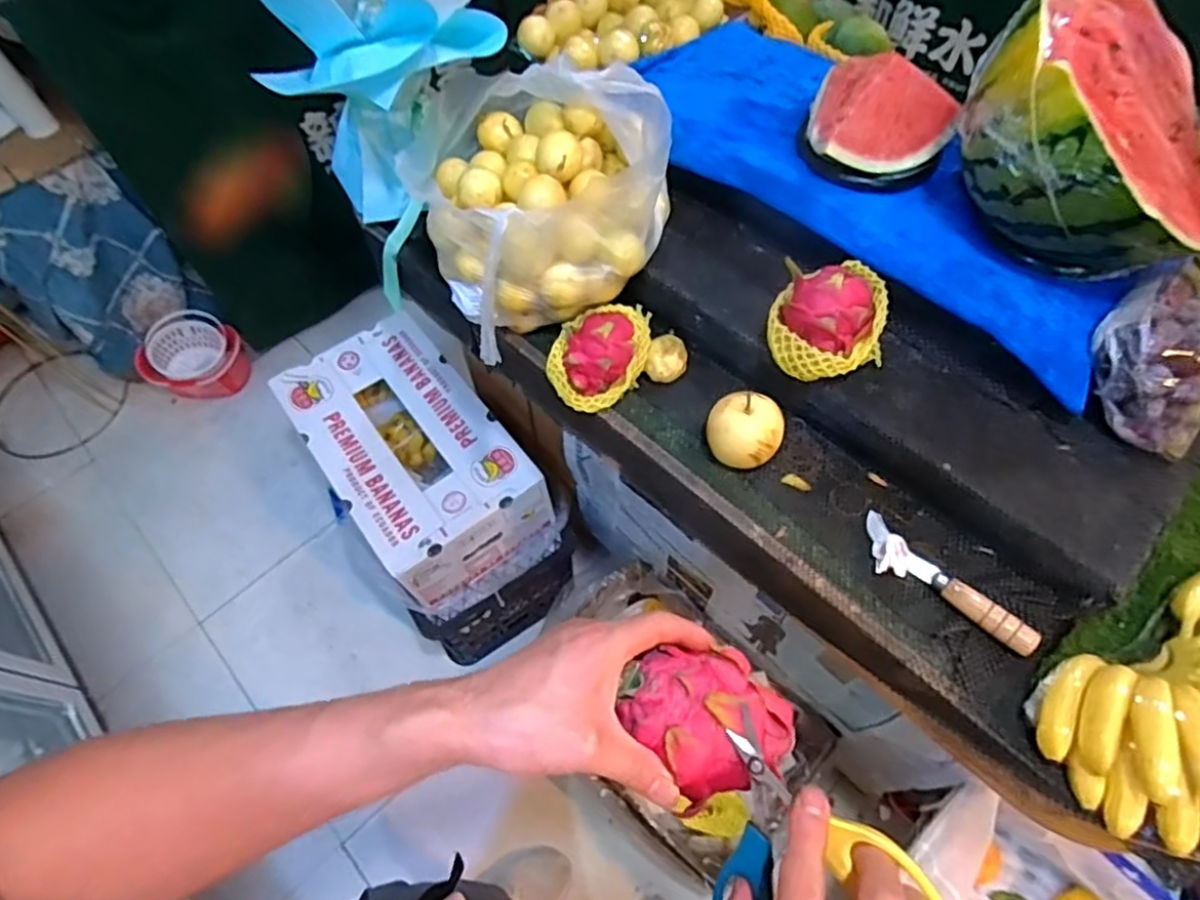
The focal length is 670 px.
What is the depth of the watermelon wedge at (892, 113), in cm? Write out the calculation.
Edge pixels: (809, 111), (959, 111)
True size ~ 15.5 cm
Size in the image = 959 - 809 = 150 px
Distance = focal length * true size / size in the image = 670 * 15.5 / 150 = 69.2 cm
